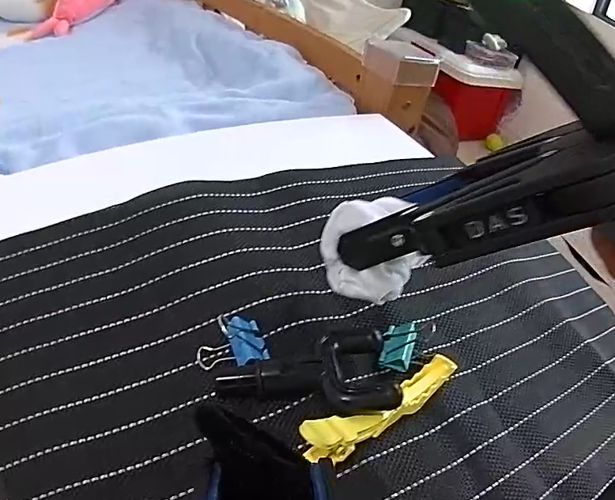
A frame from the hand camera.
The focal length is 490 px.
Distance of the black plastic clip @ [325, 372] from the lens?
The black plastic clip @ [325, 372] sits about 21.4 cm away.
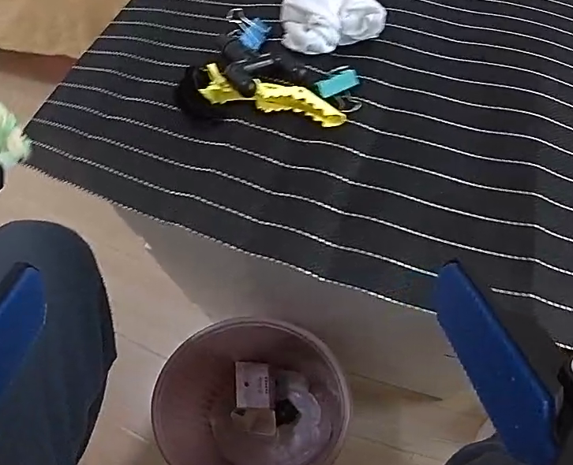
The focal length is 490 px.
Distance of the bin @ [170, 383] from the lens?
The bin @ [170, 383] sits about 53.1 cm away.
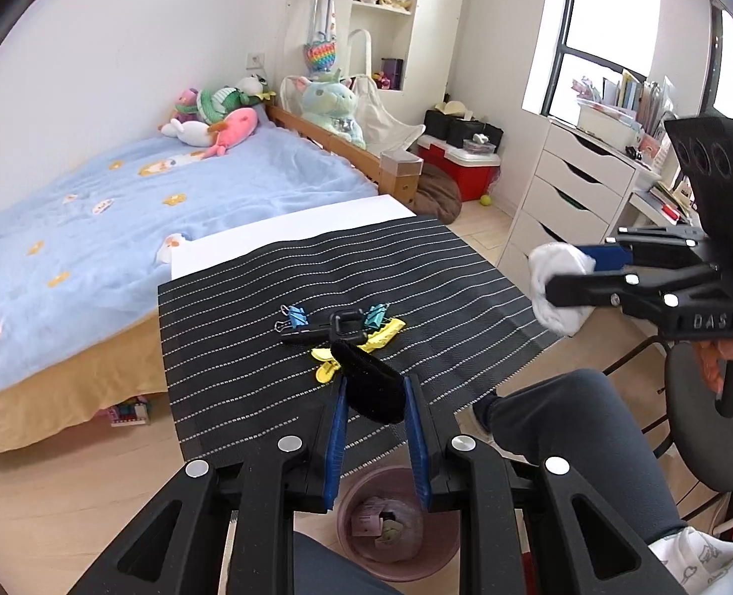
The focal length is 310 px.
Distance of pixel [524, 427] from the lens?
Pixel [524, 427] sits about 39.2 cm away.
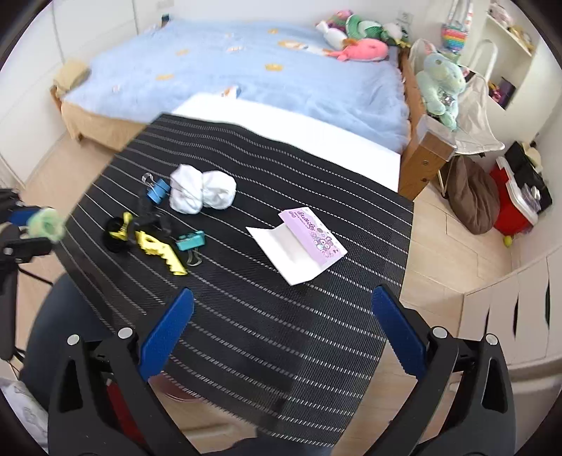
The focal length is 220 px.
Distance of the white crumpled wad @ [202, 191] from the lens?
The white crumpled wad @ [202, 191] sits about 19.8 cm away.
